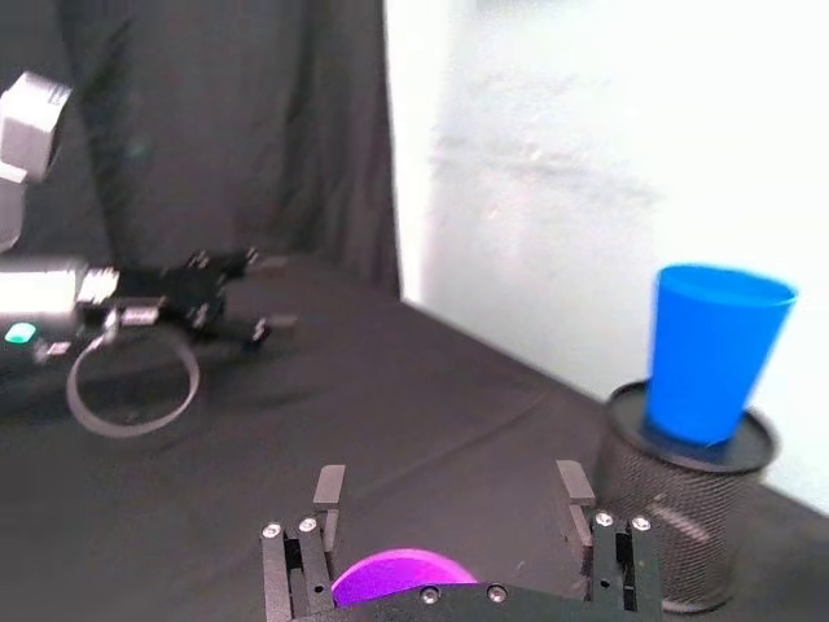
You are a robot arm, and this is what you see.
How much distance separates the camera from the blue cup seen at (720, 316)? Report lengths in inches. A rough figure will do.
It's 9 in away.
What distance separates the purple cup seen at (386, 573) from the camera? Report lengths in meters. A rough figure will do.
I'd say 0.21 m.
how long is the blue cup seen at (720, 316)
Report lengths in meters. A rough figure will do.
I'd put the blue cup seen at (720, 316) at 0.09 m.
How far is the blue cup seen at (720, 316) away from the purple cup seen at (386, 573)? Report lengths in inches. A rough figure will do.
Just about 7 in.
